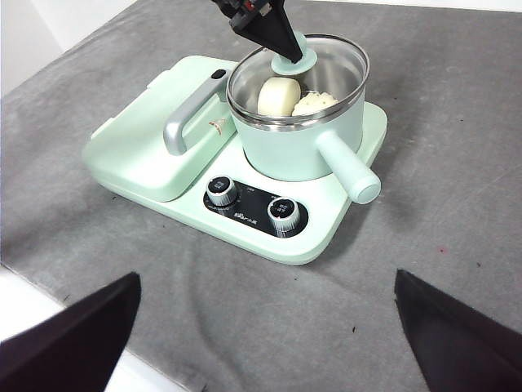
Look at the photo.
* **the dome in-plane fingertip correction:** 4.0 cm right and 6.0 cm up
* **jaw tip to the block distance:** 34.2 cm
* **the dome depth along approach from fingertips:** 30.9 cm
